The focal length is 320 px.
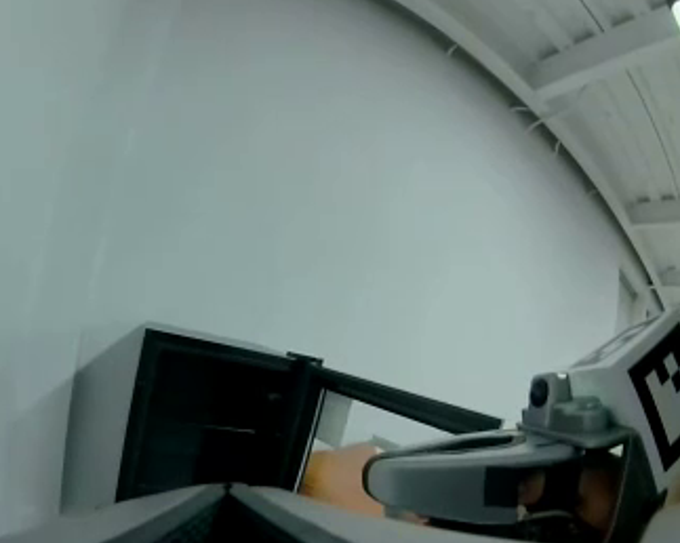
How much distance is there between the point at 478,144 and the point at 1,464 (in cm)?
239.6

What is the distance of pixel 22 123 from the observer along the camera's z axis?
1.316 ft

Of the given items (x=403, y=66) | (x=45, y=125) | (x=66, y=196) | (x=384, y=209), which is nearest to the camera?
(x=45, y=125)

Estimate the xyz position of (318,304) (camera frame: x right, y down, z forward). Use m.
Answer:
(-0.070, 0.113, 1.130)

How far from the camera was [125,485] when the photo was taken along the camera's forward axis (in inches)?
17.47

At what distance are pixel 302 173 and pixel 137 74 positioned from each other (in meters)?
0.65

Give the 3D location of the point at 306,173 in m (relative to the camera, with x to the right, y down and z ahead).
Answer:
(-0.108, -0.351, 1.156)

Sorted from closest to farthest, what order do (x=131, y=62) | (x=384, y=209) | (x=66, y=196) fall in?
(x=66, y=196) → (x=131, y=62) → (x=384, y=209)

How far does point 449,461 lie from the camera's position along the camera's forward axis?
0.483 ft

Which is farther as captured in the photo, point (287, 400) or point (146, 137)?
point (146, 137)

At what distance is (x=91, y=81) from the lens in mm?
706

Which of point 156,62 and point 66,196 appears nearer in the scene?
point 66,196

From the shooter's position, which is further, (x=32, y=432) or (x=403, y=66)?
(x=403, y=66)

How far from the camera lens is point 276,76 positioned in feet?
3.75

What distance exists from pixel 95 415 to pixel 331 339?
0.84 metres

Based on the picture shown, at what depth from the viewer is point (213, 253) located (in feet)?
3.09

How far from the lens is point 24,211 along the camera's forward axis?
1.577 ft

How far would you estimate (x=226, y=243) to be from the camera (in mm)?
970

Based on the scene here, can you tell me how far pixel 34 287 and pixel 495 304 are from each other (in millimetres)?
1965

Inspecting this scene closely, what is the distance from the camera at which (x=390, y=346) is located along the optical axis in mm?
1295

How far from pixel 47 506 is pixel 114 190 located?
1.01 m

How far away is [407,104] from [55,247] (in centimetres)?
153.3

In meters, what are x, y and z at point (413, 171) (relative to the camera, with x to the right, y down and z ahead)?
(0.326, -0.429, 1.451)
